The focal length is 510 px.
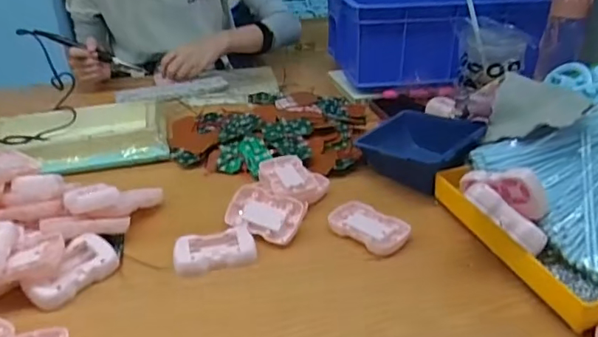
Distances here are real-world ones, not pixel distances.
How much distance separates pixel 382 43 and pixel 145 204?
0.491 metres

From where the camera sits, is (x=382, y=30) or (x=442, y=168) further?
(x=382, y=30)

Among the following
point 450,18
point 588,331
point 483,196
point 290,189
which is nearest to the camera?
point 588,331

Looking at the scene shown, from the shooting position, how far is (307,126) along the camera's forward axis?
2.463ft

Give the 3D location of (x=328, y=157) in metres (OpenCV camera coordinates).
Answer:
(0.042, -0.015, 0.705)

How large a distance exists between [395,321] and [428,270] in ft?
0.263

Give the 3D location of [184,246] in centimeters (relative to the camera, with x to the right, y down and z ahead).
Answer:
(-12.2, 8.2, 53.6)

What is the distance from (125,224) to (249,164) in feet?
0.642

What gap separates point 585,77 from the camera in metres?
0.649

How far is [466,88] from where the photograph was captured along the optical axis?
83.0 centimetres

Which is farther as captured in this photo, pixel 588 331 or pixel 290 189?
pixel 290 189

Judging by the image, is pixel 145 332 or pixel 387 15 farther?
pixel 387 15

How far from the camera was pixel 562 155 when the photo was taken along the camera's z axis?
1.822 ft

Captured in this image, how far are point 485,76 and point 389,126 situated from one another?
0.690 ft

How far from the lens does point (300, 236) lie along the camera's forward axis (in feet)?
1.877

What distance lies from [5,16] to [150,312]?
2.153m

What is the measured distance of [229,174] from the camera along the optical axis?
2.313 ft

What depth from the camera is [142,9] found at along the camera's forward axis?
42.63 inches

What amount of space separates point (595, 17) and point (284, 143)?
18.85 inches

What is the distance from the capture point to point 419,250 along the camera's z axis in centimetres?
54.8

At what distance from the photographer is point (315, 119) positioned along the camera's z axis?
2.537 ft

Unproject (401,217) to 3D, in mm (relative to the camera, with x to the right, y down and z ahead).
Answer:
(122, 58, 599)

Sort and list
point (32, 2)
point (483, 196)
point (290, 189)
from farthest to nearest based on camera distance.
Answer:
point (32, 2) > point (290, 189) > point (483, 196)
